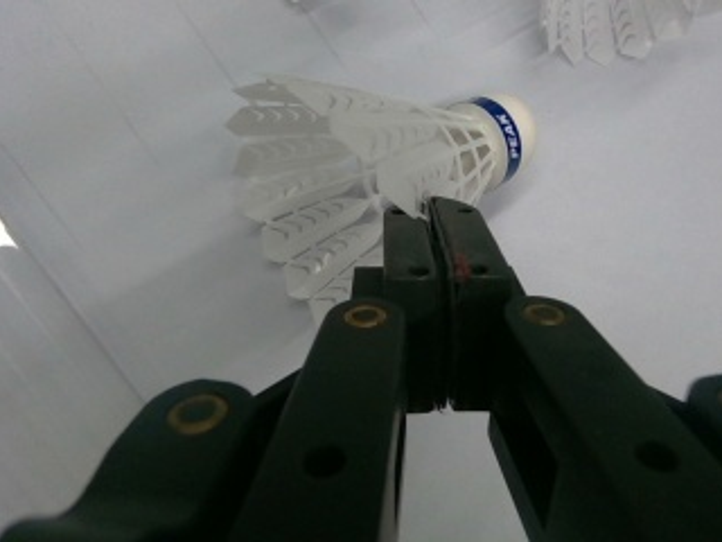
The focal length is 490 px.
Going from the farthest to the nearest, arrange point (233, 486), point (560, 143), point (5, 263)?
point (560, 143) → point (5, 263) → point (233, 486)

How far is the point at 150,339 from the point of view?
0.448 feet

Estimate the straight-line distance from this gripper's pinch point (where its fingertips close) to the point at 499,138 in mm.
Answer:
42

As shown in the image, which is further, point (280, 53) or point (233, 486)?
point (280, 53)

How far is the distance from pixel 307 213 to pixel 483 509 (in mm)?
102

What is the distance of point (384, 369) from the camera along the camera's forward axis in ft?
0.22

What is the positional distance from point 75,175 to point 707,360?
0.666ft

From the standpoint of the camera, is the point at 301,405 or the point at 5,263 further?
the point at 5,263

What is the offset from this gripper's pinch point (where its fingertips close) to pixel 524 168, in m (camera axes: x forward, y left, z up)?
(0.045, -0.038, 0.028)

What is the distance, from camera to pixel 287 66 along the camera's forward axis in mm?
145

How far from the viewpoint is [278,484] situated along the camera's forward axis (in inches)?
2.01

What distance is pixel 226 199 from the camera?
141 mm

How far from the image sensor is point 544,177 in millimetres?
153

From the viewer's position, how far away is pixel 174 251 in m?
0.14

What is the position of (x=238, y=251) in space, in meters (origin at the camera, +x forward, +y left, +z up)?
(0.141, 0.034, 0.005)

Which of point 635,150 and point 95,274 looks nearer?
point 95,274

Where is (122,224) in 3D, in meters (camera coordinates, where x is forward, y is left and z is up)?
(0.138, 0.064, 0.012)

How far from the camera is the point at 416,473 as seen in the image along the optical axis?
143mm

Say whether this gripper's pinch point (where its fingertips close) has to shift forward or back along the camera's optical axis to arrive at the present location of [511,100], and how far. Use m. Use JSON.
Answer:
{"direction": "forward", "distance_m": 0.028}

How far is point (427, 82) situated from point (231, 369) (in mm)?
103

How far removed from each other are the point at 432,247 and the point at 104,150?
9.6cm

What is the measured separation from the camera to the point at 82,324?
13.5 cm

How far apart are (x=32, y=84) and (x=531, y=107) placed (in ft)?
0.47

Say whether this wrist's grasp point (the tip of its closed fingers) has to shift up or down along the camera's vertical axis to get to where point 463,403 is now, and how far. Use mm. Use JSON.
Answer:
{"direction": "down", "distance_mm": 29}

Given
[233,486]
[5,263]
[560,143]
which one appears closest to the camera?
[233,486]

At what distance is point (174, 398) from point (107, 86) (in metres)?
0.11

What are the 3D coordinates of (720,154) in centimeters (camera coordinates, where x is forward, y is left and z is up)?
(16.2, -12.7, 4.1)
